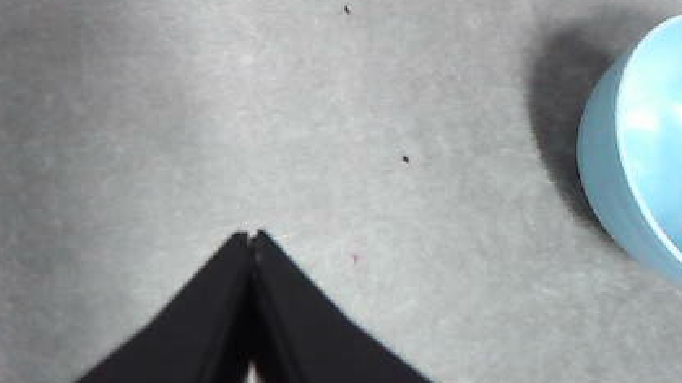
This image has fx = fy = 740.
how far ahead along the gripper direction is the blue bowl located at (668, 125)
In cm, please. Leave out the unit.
22.7
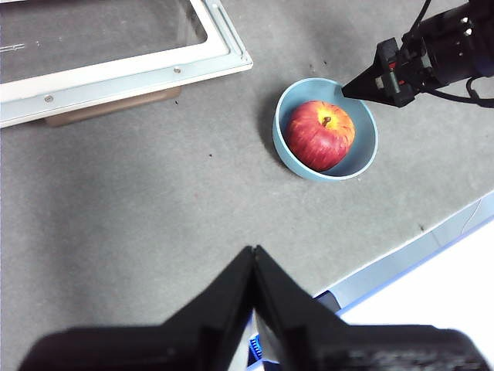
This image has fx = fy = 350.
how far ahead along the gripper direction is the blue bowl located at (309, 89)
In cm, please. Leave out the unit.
31.1
